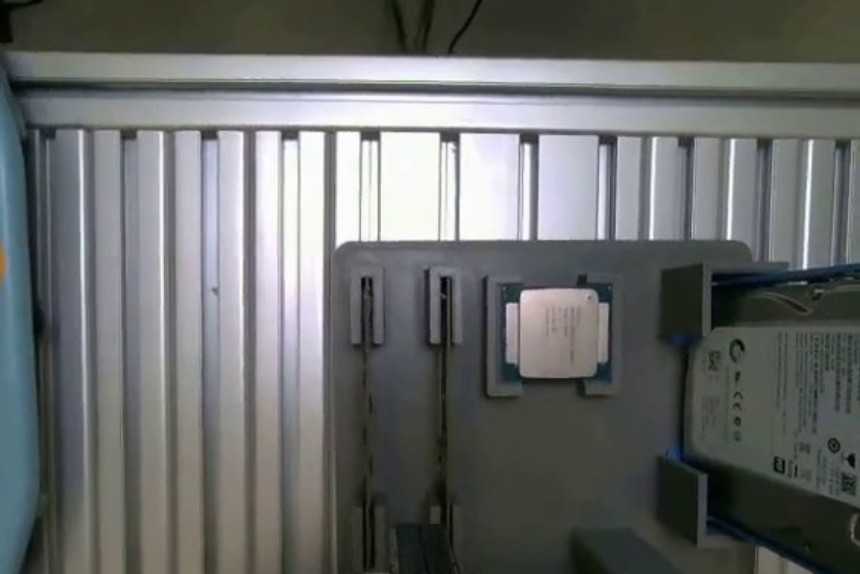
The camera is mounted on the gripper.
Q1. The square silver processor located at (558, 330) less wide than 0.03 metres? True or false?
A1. False

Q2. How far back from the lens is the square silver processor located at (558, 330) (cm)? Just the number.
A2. 28.1

